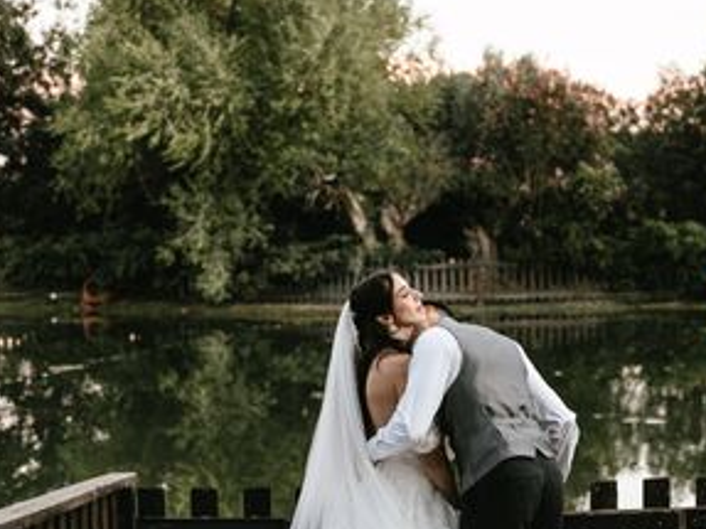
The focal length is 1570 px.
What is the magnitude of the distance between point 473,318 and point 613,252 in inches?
301

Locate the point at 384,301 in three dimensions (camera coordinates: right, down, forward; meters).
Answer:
(0.11, 0.12, 5.17)

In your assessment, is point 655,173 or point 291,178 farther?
point 655,173

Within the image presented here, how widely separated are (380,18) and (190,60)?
5.45m

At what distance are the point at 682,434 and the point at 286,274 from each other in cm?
2828

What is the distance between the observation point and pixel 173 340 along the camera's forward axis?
3357 cm

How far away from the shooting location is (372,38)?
4250cm

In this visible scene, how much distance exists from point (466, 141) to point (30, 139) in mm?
17369

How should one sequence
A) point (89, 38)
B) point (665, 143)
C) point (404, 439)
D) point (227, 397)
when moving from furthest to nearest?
point (665, 143) > point (89, 38) > point (227, 397) > point (404, 439)

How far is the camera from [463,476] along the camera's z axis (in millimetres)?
5189

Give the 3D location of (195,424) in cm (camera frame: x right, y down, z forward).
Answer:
(-184, 187, 1832)

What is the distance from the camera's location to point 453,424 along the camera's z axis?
205 inches

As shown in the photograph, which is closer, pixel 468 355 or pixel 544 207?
pixel 468 355

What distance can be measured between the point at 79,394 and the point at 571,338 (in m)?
12.8

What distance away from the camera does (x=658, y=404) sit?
19468mm

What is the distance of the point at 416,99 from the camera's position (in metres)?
43.4

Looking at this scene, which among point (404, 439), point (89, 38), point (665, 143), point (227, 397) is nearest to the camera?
point (404, 439)

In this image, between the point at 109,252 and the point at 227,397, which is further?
the point at 109,252

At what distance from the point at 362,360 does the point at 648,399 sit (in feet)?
49.9

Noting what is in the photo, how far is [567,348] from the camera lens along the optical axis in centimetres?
2921

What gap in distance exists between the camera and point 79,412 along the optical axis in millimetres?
20014

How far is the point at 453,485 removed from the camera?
17.6 feet

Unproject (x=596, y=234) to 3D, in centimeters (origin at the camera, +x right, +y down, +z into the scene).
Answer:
(694, -84, 4460)
